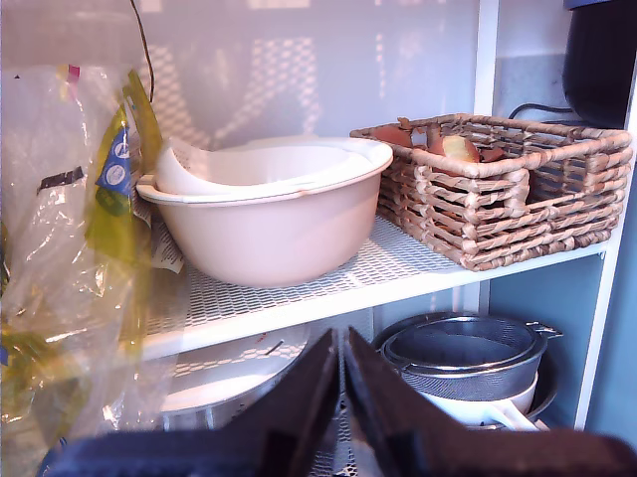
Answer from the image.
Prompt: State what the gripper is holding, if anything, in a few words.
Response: Nothing, it is empty

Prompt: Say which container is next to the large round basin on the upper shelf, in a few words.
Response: The wicker basket

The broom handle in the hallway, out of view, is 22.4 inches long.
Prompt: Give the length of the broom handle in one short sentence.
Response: The broom handle is 22.4 inches long.

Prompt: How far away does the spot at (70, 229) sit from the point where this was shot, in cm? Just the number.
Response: 36.7

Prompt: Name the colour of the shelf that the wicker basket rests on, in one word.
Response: White

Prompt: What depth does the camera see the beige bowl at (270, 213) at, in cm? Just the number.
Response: 36.6

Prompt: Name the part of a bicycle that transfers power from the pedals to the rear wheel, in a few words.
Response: The chain

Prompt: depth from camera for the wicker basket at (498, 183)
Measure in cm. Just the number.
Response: 42.3

